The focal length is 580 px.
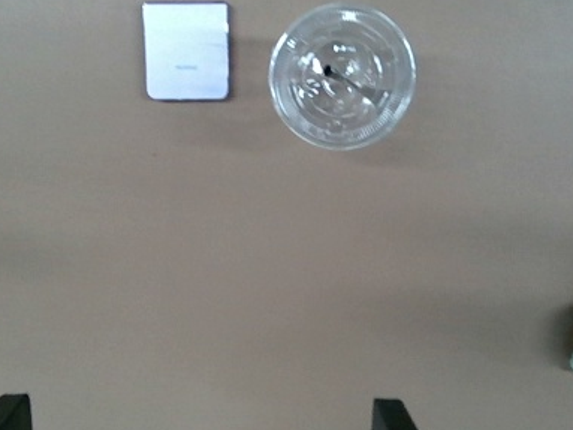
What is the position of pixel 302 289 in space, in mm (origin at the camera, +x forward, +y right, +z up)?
(582, 15, -74)

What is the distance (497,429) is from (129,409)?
38.8 cm

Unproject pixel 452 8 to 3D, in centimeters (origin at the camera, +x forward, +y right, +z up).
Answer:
(52.0, 14.7, 18.4)

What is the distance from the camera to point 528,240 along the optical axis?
1.876 feet

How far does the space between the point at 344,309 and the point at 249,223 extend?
0.424 ft

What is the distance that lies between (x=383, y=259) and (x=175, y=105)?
0.820ft

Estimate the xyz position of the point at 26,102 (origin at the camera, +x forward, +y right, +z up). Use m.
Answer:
(0.536, -0.250, 0.108)

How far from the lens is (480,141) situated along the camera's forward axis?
21.60 inches

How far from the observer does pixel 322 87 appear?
398 millimetres

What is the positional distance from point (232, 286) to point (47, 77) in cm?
27.1

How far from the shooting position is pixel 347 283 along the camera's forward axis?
0.581 meters

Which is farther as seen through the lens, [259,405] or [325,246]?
[259,405]

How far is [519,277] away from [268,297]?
246mm

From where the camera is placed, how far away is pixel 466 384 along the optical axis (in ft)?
1.995

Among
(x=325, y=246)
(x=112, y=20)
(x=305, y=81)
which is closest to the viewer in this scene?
(x=305, y=81)

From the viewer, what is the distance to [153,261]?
0.575 meters

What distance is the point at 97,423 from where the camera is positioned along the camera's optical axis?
0.618 m

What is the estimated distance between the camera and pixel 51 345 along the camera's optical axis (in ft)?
1.956

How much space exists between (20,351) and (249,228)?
0.281 meters

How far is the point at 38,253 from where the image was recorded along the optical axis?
573mm

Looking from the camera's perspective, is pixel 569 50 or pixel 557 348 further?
pixel 557 348

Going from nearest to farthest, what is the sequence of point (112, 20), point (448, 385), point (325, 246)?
1. point (112, 20)
2. point (325, 246)
3. point (448, 385)

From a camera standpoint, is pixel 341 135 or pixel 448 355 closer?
pixel 341 135
